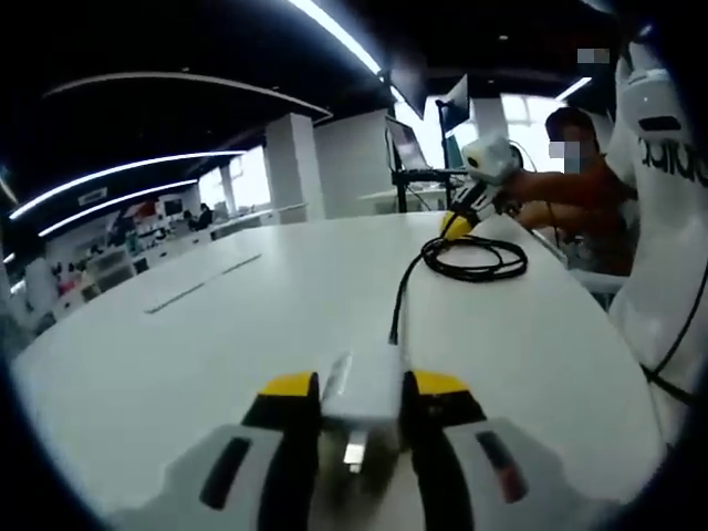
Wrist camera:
Does point (x=370, y=173) lie beyond 900 centimetres of the camera? no
Let me know whether point (x=253, y=138) is farther from the camera than 900 centimetres. no
What is the depth value of point (x=250, y=418) (cm)? 6 centimetres, roughly.
Guess how far point (x=439, y=315) is from the lens. In cm, please. Approximately 19 centimetres.
Find the distance between point (x=179, y=209) and the camera. In cm, please. Looks like 424 centimetres.
What's the straight distance from point (x=439, y=315) over to point (x=370, y=173) (cm)? About 502 centimetres, straight-line.
What's the distance to point (x=251, y=133) from the camera position (cm)? Looks like 435 centimetres.
